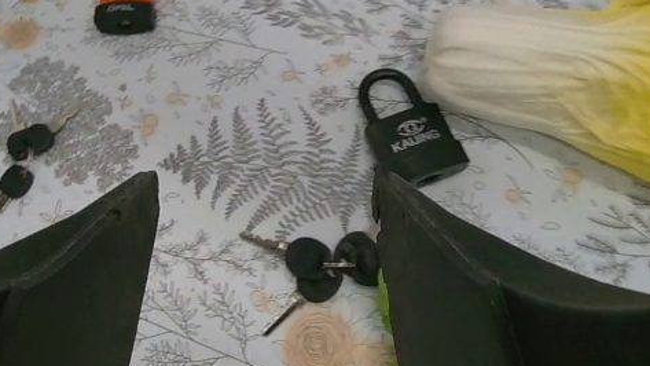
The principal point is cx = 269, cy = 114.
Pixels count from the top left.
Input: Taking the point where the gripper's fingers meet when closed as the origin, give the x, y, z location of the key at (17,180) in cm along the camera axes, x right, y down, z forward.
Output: (-18.1, 2.9, 24.0)
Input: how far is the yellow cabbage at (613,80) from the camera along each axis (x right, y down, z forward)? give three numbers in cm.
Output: (19.4, -1.9, 30.2)
